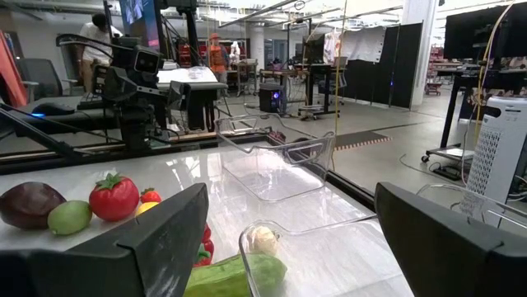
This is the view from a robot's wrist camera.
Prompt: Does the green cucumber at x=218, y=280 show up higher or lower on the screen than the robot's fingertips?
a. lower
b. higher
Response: a

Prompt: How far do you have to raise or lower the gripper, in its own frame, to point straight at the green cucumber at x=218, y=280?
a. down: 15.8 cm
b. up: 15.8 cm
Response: a

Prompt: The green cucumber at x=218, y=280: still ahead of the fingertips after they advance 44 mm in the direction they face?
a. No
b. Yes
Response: b

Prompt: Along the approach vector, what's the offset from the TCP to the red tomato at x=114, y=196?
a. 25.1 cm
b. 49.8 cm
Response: a

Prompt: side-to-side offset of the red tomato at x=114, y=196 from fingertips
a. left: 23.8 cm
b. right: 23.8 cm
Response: a

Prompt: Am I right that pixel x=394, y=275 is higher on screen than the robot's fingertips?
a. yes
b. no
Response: b

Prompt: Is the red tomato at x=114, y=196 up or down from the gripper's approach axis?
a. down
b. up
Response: a

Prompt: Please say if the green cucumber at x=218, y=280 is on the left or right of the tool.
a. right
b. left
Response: b

